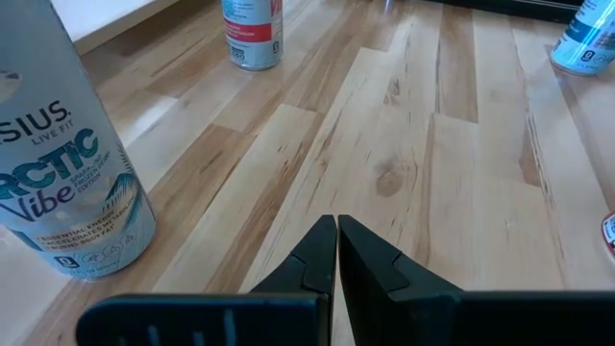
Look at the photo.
What depth would a depth sensor at the camera report for the point at (354, 153) (centimetres)?
24.7
What's the 3D distance the point at (498, 176) to the point at (354, 153) (centimetres)?
11.2
How far back from the lens is the point at (239, 125) (centimetres)?
26.3
What's the 3D distance the point at (239, 125) to the point at (65, 217) (centimetres)?
15.3
Guess how far the point at (498, 176) is from the lens. [centimetres]
23.8
How far is the point at (85, 294) from me, looking through this camera (centimetres)?
16.3
Between the point at (209, 249) and the point at (16, 165), which is at greater depth?
point at (209, 249)
Tell me the distance from the viewpoint to the point at (65, 217). [centimetres]
12.9
